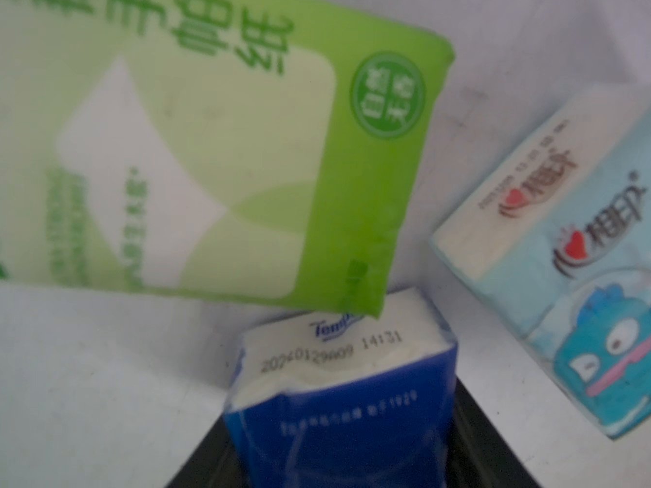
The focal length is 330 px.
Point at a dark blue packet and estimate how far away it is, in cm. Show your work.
Pixel: (339, 400)
Edge pixels: (230, 387), (454, 387)
Size in pixels = 454 - 230 = 224 px
Physical size ~ 4.6 cm
Distance from the camera = focal length * physical size / size in pixels = 330 * 4.6 / 224 = 6.8 cm
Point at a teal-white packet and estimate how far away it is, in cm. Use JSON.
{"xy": [607, 283], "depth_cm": 7.0}
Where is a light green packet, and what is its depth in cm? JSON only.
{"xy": [163, 131], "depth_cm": 4.7}
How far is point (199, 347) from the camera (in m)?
0.088
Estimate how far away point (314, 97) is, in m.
0.049
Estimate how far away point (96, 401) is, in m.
0.087
